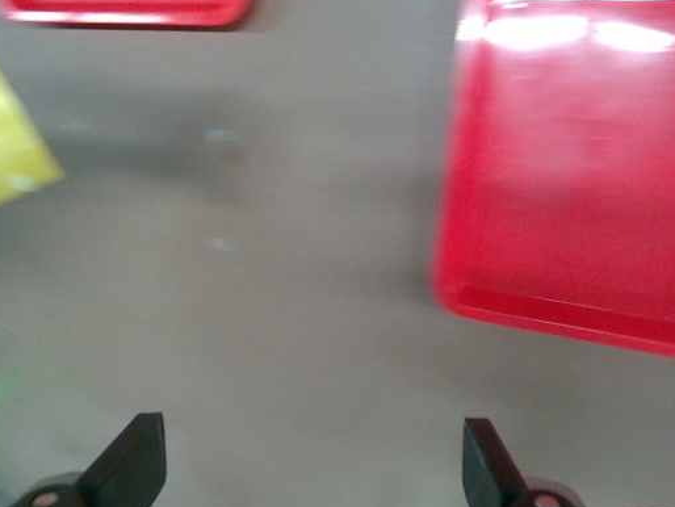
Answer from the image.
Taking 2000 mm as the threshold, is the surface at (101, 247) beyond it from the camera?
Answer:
no
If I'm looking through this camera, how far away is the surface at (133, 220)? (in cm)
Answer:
roughly 65.9 cm
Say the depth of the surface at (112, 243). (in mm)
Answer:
roughly 682 mm
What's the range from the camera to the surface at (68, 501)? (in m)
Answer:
roughly 0.109 m
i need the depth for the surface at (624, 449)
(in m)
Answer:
roughly 0.532 m
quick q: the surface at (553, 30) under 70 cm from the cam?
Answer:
yes
